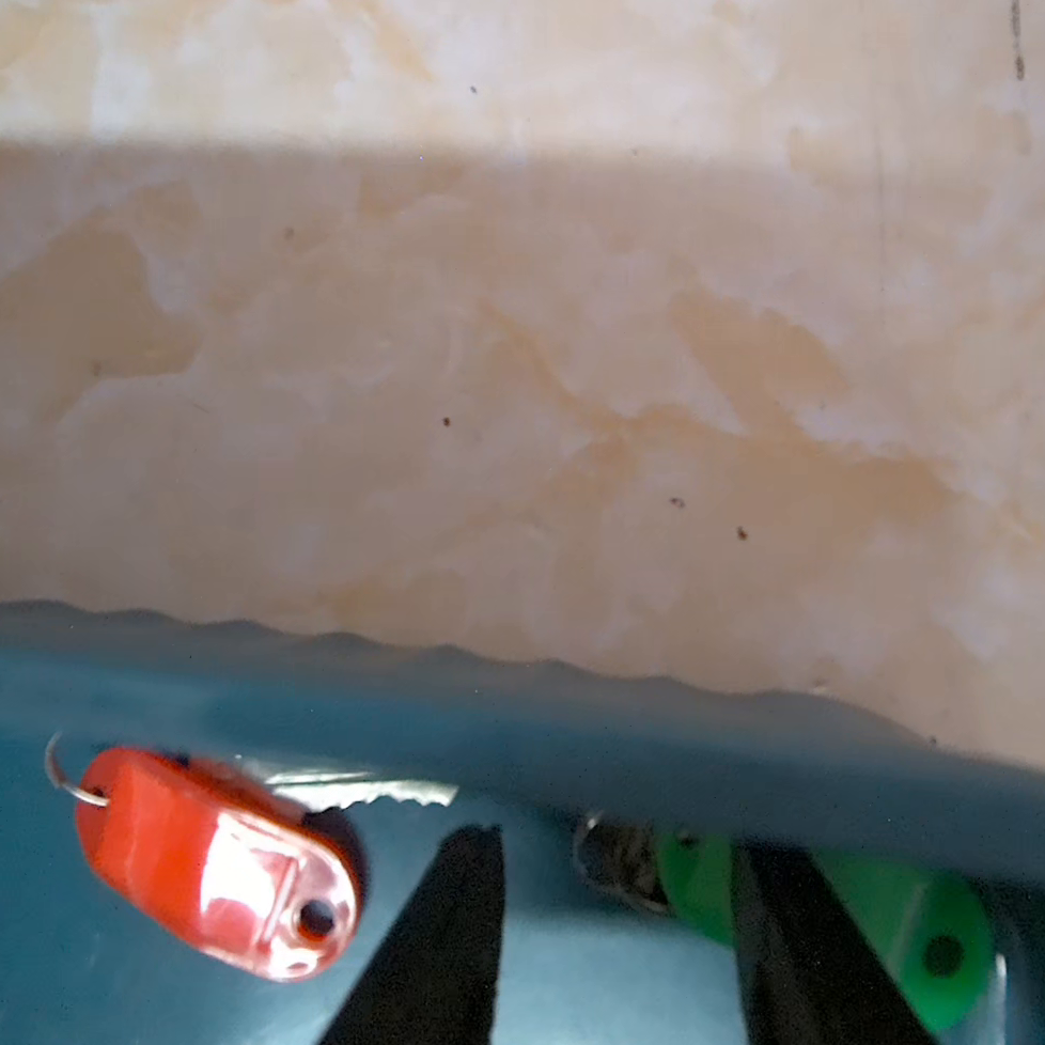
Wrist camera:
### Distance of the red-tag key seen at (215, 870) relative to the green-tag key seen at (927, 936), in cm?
10.6 cm

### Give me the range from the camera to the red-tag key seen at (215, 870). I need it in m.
0.109 m

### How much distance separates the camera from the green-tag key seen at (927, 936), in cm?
10.3 cm

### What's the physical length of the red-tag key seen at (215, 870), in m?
0.054 m

